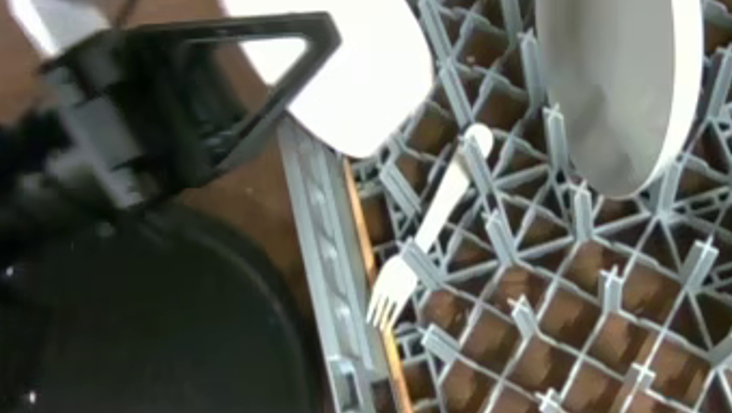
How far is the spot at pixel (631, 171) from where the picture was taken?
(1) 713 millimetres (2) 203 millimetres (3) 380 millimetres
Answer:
(3) 380 millimetres
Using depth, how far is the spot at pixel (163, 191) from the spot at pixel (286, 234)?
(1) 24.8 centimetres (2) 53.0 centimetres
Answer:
(1) 24.8 centimetres
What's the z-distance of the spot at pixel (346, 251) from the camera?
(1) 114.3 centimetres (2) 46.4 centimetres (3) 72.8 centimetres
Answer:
(2) 46.4 centimetres
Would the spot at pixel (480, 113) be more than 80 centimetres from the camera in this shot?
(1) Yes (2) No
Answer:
(2) No
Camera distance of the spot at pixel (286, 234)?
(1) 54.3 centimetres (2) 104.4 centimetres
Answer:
(1) 54.3 centimetres
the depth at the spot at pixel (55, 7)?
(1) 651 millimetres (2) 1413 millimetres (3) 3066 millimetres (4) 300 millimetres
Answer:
(4) 300 millimetres
